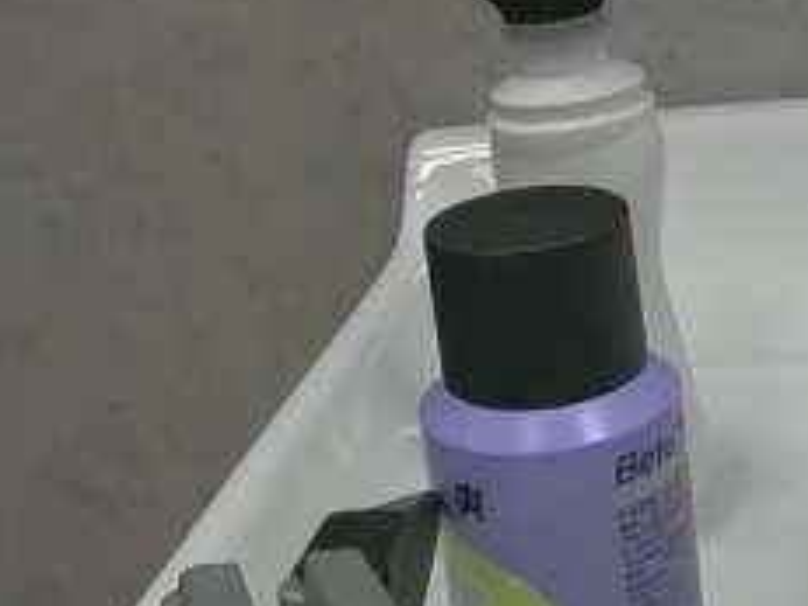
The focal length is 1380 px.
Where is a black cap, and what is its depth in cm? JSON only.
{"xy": [533, 271], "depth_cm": 20.7}
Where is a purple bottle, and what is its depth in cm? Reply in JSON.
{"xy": [550, 418], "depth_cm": 21.1}
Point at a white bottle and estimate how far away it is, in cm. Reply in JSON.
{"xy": [571, 113], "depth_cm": 32.6}
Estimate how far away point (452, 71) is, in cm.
52.2
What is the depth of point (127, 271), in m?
0.564
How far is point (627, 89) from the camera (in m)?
0.329
